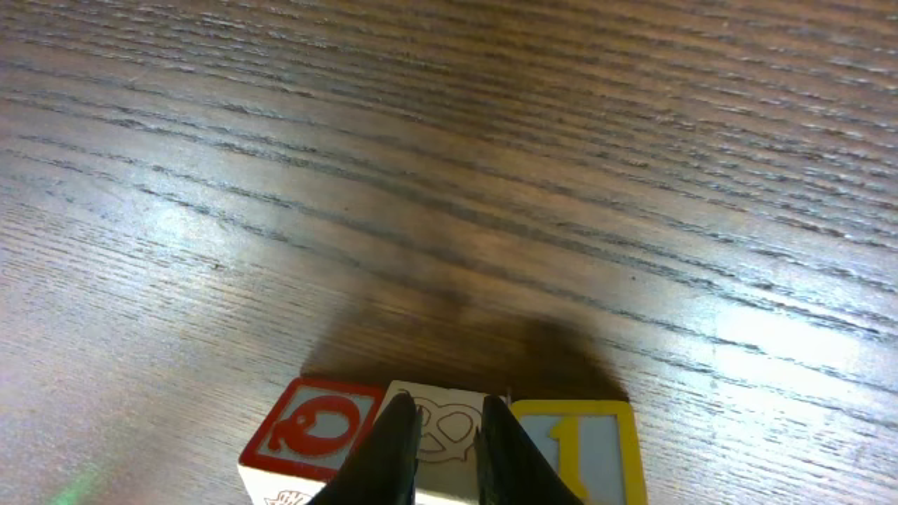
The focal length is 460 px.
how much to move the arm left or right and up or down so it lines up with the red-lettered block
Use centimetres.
left 3.2, then down 1.7

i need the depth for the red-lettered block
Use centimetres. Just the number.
11.5

